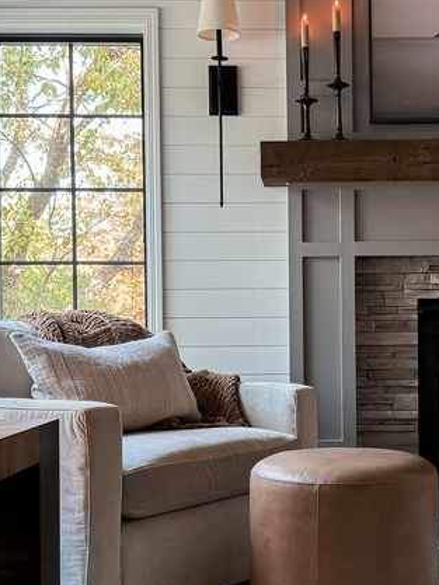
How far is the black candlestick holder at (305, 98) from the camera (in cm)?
367.6
